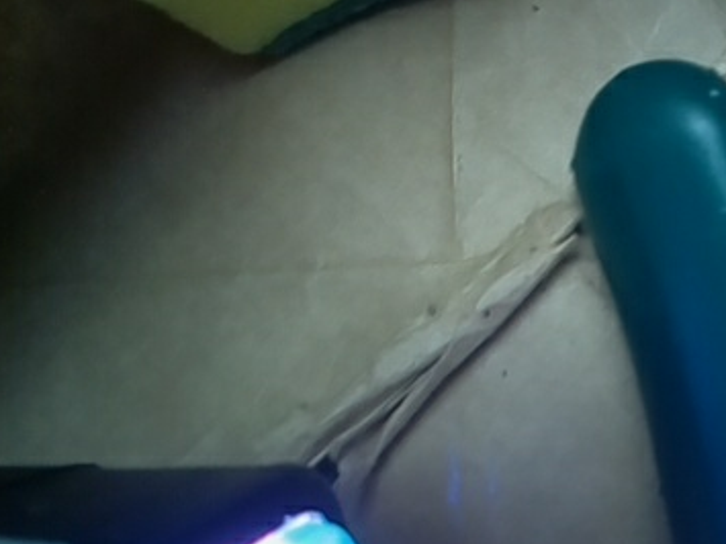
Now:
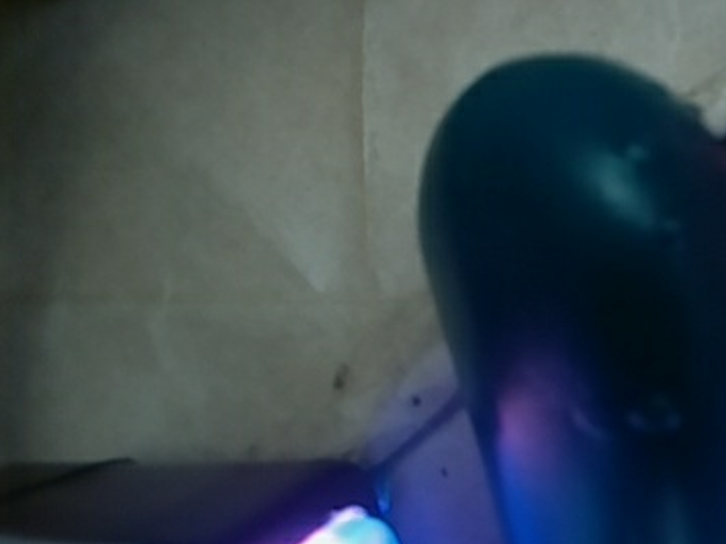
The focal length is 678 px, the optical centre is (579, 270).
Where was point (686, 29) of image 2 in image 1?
hidden
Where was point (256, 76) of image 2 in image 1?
[384, 124]
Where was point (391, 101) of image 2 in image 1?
[471, 136]
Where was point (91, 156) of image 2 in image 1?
[271, 176]
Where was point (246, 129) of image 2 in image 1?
[377, 157]
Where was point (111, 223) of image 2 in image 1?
[284, 219]
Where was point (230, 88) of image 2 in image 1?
[366, 132]
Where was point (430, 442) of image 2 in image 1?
[494, 355]
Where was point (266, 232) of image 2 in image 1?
[389, 221]
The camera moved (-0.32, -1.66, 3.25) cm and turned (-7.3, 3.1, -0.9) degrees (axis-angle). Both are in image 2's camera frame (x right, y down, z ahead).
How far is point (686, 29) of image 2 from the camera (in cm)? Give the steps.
Match in image 1: hidden, so can't triangulate
Depth by eye ≈ 6.0 cm
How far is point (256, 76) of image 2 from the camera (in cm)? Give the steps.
Match in image 1: (384, 124)
Lens distortion: too large to triangulate
Depth by eye ≈ 6.5 cm
